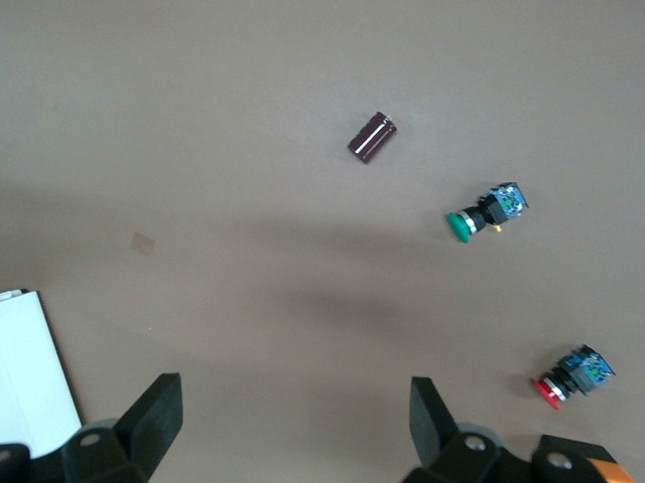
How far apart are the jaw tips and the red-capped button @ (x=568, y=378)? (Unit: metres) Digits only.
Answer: 0.422
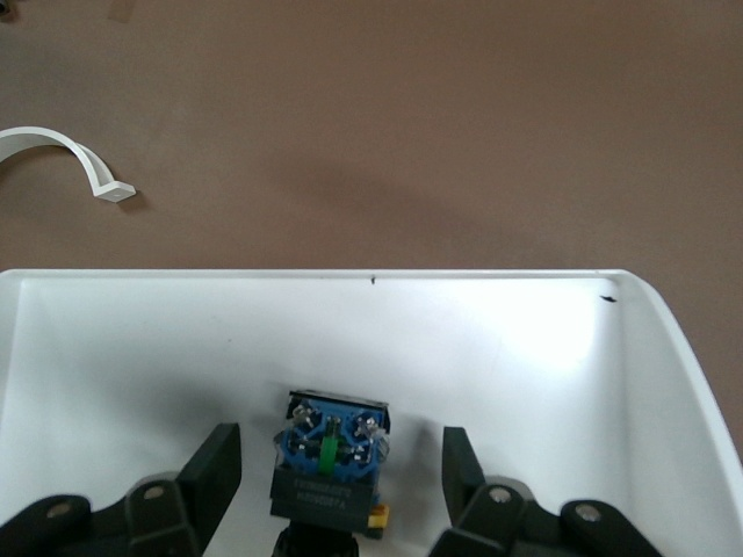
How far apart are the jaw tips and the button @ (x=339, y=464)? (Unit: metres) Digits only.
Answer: 0.015
